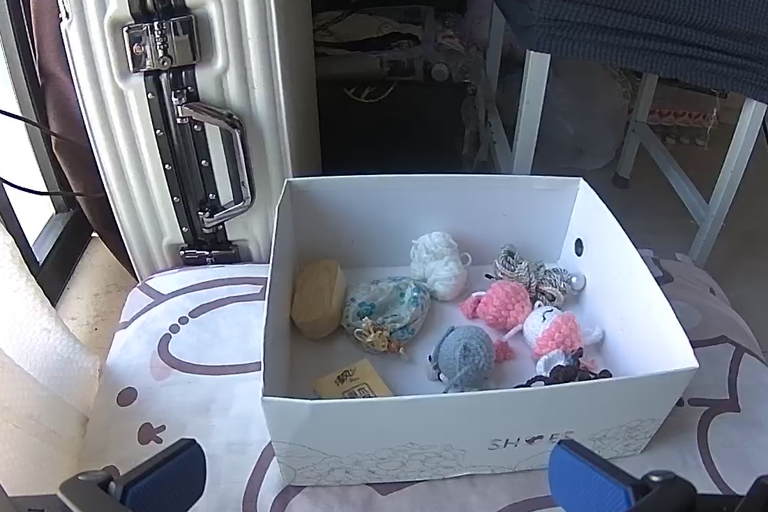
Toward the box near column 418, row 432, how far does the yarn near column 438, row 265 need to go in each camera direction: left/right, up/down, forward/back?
left: 3.3 cm / down: 12.6 cm / back: 17.7 cm
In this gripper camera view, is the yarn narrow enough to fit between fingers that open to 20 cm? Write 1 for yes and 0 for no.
1
